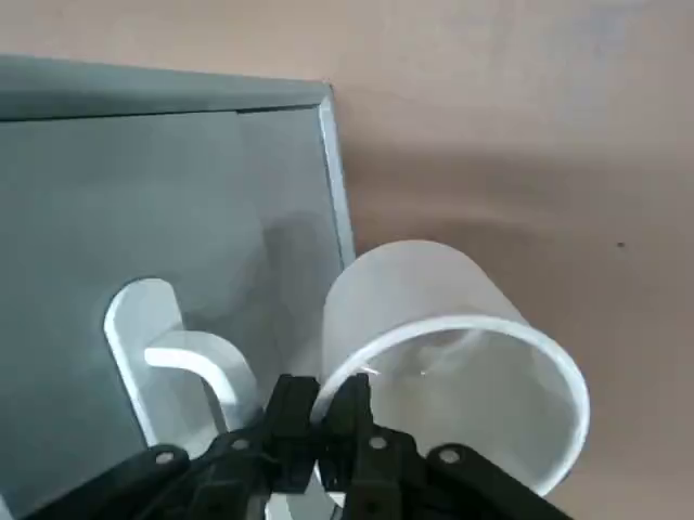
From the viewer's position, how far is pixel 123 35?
37.9 centimetres

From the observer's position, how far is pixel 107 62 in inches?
15.49

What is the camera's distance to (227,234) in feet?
0.669

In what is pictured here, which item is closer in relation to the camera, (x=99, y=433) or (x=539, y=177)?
(x=99, y=433)

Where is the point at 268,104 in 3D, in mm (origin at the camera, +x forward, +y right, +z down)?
(255, -50, -98)

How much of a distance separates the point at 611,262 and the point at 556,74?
0.494ft

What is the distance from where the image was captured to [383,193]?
36.2 centimetres

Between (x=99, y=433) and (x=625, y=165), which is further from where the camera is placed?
(x=625, y=165)

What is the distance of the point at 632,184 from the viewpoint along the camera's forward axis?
30.6 centimetres

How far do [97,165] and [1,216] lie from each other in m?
0.035

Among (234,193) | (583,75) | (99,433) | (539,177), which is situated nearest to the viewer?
(99,433)

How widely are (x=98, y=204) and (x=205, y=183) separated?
0.057 meters

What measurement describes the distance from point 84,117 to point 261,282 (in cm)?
11.7

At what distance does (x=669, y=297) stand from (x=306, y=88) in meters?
0.321

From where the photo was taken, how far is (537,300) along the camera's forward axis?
0.357 metres

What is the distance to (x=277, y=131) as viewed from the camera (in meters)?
0.270

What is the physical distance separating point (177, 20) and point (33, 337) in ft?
1.117

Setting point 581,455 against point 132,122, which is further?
point 581,455

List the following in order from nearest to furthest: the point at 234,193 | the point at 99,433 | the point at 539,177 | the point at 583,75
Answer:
1. the point at 99,433
2. the point at 234,193
3. the point at 583,75
4. the point at 539,177

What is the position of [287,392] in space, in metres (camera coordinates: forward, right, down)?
(0.134, -0.020, 0.041)

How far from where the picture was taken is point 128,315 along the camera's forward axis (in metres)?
0.142

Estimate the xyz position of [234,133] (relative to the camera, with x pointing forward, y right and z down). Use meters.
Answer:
(0.216, -0.060, -0.067)

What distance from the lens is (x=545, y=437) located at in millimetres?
152
